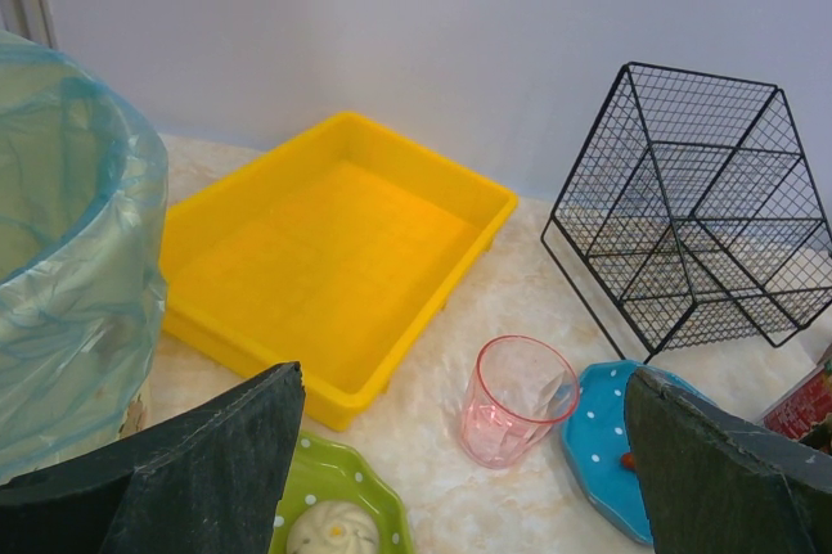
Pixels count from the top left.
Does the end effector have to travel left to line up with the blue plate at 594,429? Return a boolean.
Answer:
False
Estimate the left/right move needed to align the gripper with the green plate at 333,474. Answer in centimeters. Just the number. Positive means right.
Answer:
-9.2
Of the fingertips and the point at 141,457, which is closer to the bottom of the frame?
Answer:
The point at 141,457
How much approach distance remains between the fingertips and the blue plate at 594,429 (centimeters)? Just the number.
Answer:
16.5
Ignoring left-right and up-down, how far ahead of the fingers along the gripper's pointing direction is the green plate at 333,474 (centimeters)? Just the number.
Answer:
9.0
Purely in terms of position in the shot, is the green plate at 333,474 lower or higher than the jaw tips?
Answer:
Lower
